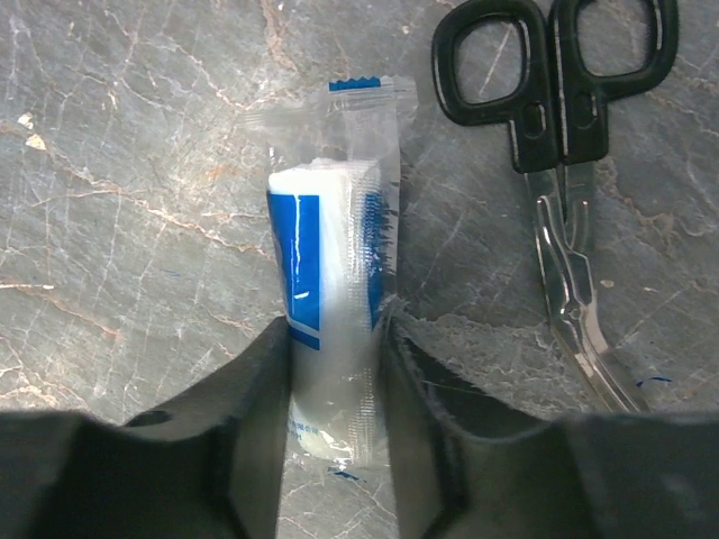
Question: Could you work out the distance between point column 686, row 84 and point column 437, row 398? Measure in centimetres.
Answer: about 11.4 cm

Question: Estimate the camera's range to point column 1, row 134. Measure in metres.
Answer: about 0.154 m

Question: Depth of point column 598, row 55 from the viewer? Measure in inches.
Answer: about 5.2 in

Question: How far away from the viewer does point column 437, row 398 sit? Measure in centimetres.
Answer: about 8.5 cm

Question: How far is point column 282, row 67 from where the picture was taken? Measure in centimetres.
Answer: about 14.1 cm

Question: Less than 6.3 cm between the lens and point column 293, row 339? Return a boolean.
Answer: false

